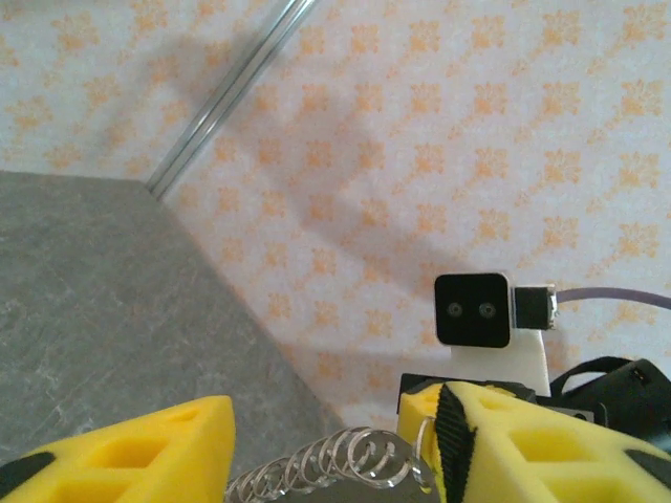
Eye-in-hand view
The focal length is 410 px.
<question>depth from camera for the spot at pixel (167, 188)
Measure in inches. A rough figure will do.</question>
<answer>32</answer>
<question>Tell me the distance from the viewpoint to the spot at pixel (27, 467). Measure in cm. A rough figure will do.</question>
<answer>6</answer>
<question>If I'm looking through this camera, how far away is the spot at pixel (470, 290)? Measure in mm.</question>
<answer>230</answer>
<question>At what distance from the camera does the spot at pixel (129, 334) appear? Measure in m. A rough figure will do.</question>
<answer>0.52</answer>
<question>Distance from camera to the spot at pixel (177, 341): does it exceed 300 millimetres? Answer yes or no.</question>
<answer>Yes</answer>
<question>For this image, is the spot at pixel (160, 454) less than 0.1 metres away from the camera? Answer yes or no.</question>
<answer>Yes</answer>
